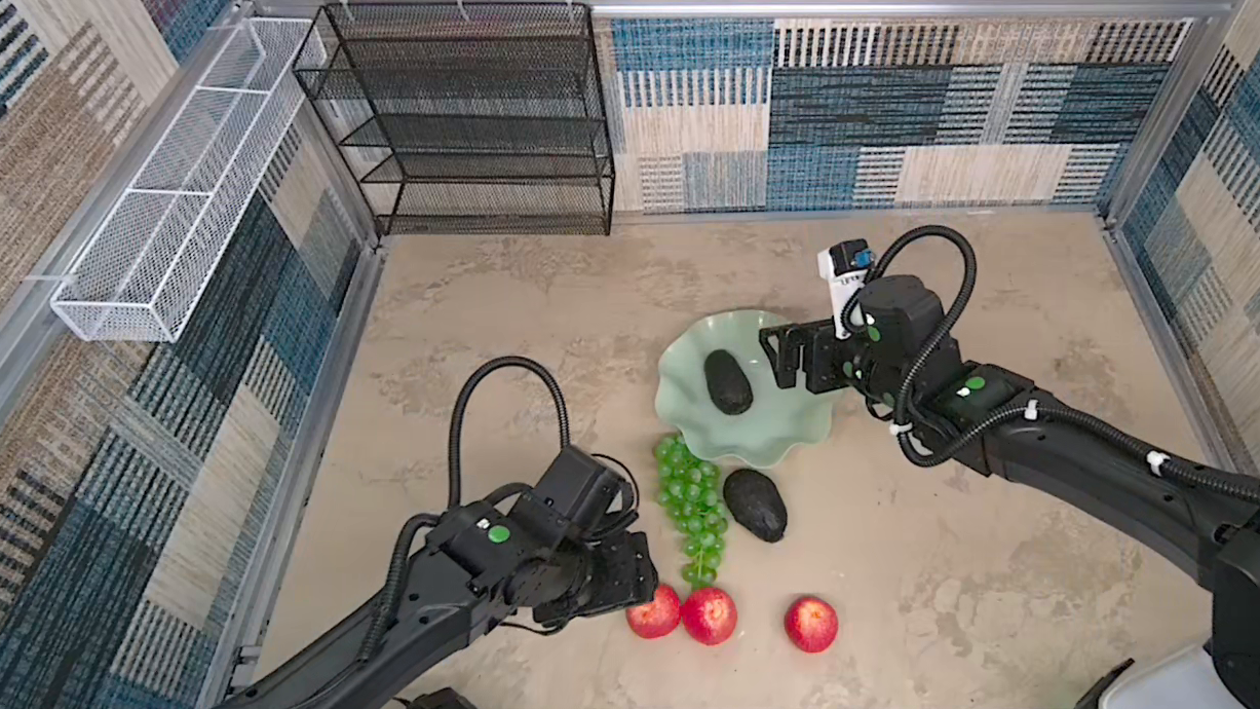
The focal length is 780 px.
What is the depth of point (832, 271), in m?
0.765
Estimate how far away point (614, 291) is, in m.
1.150
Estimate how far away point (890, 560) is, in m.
0.892
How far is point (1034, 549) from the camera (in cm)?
89.9
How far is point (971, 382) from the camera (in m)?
0.640
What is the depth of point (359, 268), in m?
1.238
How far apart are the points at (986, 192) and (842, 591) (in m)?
0.696
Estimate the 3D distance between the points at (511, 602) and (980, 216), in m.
0.960
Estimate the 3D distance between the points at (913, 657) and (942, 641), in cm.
3.8
